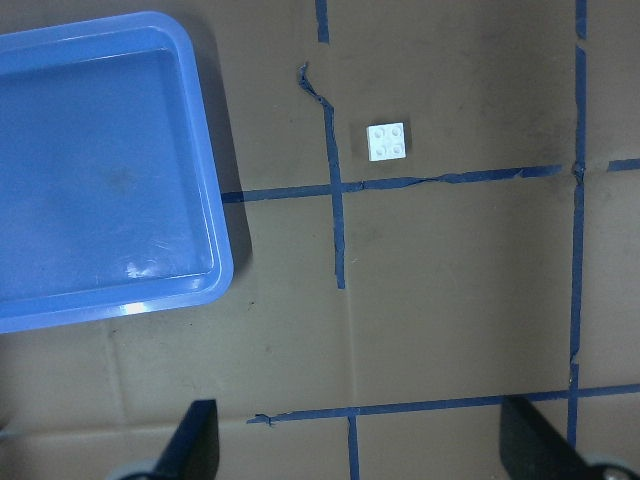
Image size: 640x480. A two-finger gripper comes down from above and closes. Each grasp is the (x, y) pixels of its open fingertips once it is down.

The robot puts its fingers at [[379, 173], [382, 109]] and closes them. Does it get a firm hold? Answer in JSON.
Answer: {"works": true}

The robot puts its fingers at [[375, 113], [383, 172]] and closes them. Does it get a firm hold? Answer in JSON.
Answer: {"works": true}

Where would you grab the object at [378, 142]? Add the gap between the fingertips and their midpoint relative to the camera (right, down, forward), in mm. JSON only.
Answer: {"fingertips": [[356, 144], [413, 140]], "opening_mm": 53, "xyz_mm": [59, -92, 436]}

